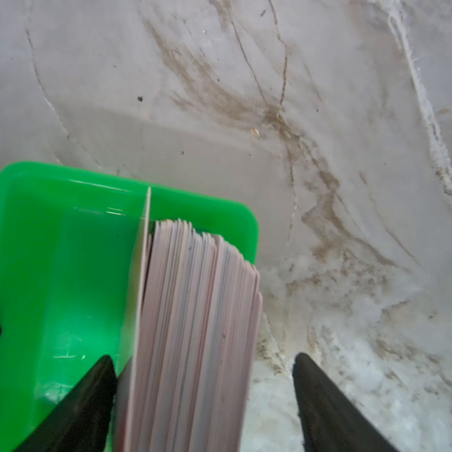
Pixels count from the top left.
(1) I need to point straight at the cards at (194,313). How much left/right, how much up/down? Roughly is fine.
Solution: Centering the claw on the cards at (194,313) means moving it 0.00 m left and 0.03 m up.
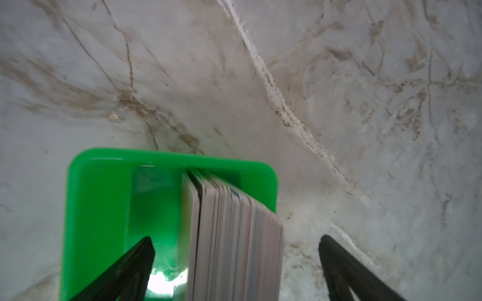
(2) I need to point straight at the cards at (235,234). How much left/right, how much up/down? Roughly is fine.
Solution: Centering the claw on the cards at (235,234) means moving it 0.00 m left and 0.02 m up.
